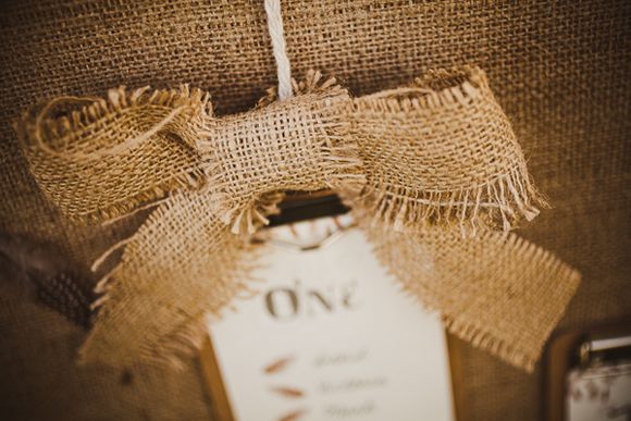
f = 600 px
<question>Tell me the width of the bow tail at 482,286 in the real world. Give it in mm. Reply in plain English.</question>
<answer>The span of the bow tail at 482,286 from edge to edge is 51 mm.</answer>
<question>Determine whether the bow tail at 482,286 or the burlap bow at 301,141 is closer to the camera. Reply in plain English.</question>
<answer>Between the bow tail at 482,286 and the burlap bow at 301,141, the one that comes first in depth is the burlap bow.</answer>
